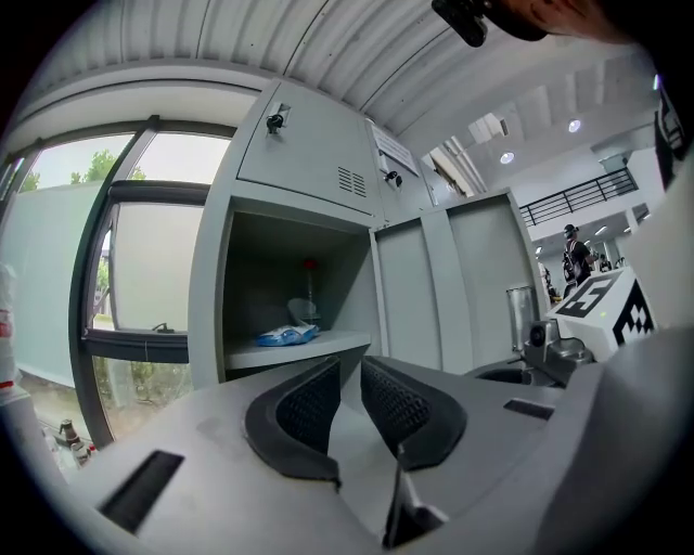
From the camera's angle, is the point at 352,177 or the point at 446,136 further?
the point at 446,136

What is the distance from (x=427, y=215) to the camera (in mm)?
250

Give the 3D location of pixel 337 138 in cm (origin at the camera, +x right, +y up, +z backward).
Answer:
(-2.9, 33.6, -32.5)

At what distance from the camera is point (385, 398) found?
0.076m

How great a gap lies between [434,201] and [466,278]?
0.481 meters

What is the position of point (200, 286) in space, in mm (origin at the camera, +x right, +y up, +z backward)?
(-163, -11, -142)

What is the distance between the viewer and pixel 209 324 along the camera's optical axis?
0.461ft

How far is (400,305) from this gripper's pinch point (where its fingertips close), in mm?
182

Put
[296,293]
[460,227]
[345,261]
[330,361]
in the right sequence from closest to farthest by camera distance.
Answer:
[330,361] → [460,227] → [345,261] → [296,293]

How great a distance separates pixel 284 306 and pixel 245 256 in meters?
0.215

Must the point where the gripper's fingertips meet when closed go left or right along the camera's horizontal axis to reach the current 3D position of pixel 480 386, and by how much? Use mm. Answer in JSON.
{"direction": "right", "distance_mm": 45}

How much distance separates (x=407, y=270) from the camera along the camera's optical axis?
0.273 m

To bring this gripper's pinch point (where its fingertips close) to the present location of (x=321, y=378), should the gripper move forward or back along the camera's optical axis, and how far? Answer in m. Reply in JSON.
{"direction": "back", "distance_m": 0.029}

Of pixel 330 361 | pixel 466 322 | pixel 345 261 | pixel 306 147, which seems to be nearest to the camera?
pixel 330 361

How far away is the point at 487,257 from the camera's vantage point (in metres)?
0.202

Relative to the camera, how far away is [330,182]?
280 millimetres

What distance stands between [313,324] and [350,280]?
0.207m

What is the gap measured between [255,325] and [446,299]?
0.541 m

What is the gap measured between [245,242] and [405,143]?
72.40 inches

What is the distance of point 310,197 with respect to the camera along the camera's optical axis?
0.817ft

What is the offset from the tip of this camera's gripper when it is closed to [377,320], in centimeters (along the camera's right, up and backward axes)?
(4.7, -3.1, -20.2)

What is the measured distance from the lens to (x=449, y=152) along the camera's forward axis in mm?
3502

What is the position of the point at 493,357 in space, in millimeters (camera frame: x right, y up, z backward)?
(208, -116, -177)

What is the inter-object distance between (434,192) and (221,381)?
82.2 cm

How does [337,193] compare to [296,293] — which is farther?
[296,293]

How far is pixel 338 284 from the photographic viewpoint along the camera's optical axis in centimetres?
44.5

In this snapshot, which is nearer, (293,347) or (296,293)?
(293,347)
